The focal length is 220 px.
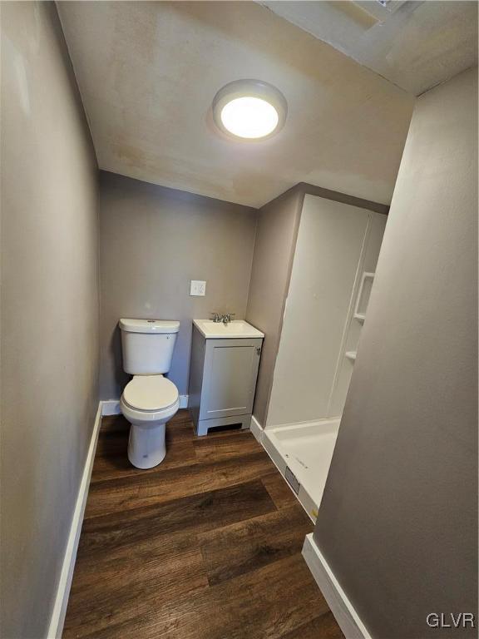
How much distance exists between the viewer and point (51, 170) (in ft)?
2.14

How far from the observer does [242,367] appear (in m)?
1.83

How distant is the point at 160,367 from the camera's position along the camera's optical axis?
5.95 ft

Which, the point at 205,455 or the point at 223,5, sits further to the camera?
the point at 205,455

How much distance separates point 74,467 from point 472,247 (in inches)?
65.5

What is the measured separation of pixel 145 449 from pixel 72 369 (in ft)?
2.75

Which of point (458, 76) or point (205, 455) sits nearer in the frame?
point (458, 76)

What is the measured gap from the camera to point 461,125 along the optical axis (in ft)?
2.01

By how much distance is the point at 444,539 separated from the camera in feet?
1.96

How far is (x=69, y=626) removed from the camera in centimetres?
82

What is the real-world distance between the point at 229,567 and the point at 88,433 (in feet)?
3.48

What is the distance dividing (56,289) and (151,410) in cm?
90

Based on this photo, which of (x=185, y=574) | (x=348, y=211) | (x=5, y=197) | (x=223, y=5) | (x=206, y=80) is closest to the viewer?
(x=5, y=197)

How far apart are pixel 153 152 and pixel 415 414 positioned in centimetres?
172

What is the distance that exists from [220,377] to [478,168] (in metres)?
1.66

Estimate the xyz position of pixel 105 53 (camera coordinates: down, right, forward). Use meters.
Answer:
(-0.87, -0.44, 0.73)

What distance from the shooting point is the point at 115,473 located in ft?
4.71

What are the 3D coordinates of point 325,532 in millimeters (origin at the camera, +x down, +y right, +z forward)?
(954, 387, 997)

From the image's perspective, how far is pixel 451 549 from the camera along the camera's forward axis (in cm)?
58

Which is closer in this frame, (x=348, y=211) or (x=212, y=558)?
(x=212, y=558)

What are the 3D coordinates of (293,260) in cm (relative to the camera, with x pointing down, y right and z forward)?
(-41, 38, 156)

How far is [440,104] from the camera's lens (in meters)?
0.67

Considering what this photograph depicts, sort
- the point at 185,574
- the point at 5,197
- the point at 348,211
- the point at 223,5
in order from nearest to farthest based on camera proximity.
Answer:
the point at 5,197 → the point at 223,5 → the point at 185,574 → the point at 348,211
